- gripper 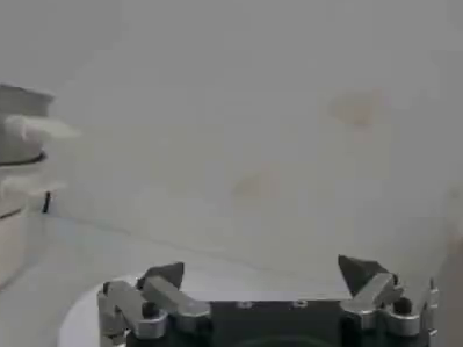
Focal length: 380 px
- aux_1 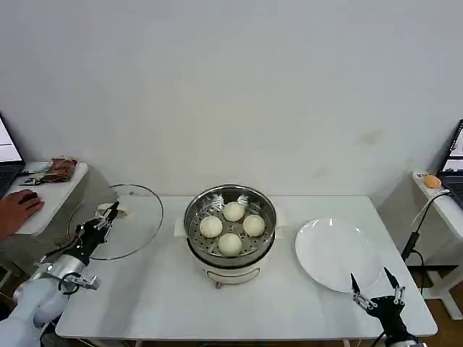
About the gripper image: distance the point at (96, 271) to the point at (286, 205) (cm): 33.1
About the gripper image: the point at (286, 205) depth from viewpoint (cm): 67.5
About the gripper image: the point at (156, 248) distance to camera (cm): 66.4
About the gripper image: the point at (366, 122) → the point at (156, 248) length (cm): 42.7
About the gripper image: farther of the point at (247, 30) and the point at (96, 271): point at (247, 30)
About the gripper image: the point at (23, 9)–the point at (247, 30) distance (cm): 40.1
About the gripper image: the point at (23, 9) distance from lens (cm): 68.2
